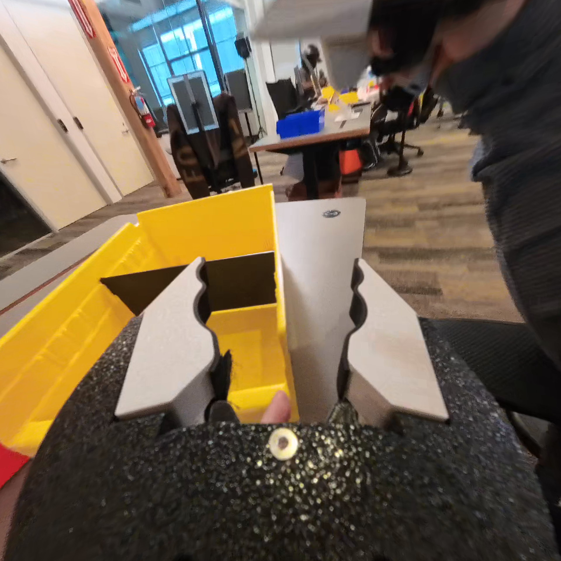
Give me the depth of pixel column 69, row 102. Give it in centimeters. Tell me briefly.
Seen from the camera, pixel column 69, row 102 lies at a depth of 337.1 cm.
